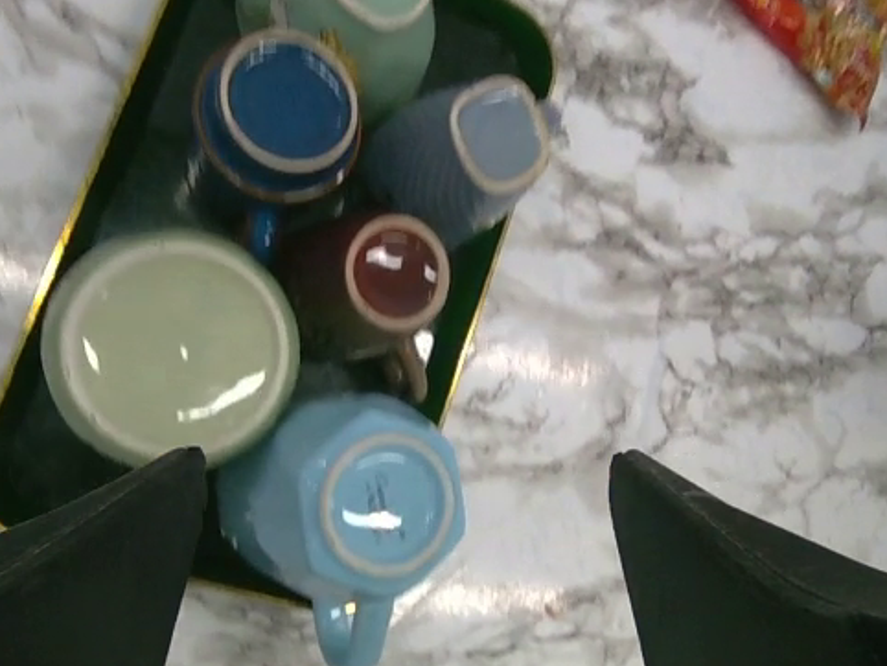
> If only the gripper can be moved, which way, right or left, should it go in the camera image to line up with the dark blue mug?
left
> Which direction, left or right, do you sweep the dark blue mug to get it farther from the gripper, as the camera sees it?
left
